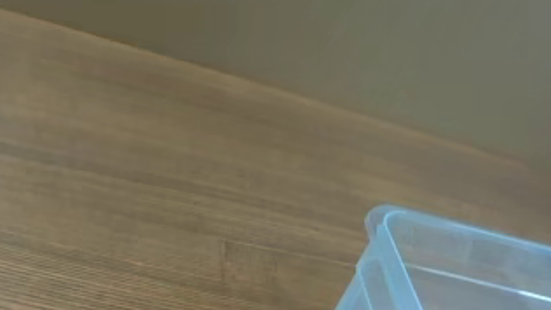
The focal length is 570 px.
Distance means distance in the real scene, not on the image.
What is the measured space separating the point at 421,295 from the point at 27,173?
0.261 metres

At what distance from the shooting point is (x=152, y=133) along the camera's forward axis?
0.468 metres

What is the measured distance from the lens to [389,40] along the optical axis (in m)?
0.627

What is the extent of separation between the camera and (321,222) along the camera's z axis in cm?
46.1

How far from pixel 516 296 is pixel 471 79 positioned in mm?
365

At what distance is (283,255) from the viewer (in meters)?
0.406

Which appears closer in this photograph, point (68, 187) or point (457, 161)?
point (68, 187)

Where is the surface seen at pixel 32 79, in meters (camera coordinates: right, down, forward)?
(-0.210, -0.066, 0.465)

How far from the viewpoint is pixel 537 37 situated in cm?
64.5

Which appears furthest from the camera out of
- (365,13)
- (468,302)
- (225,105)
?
(365,13)

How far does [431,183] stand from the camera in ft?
1.943

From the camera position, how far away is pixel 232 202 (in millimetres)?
433

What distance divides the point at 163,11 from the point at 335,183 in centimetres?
25.1

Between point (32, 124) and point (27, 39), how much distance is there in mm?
149

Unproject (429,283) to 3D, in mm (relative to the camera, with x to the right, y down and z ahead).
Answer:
(85, 72, 332)

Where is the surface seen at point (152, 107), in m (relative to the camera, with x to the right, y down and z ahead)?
(-0.112, -0.044, 0.504)

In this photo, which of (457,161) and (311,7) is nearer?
(311,7)

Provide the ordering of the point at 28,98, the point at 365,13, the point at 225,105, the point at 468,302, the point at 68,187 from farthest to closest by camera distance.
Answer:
the point at 365,13 → the point at 225,105 → the point at 28,98 → the point at 68,187 → the point at 468,302

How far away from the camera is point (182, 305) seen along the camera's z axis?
12.93 inches

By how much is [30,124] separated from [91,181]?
0.253 ft

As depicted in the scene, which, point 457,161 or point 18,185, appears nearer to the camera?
point 18,185

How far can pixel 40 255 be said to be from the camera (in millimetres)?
315

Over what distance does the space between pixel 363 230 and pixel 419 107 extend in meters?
0.255
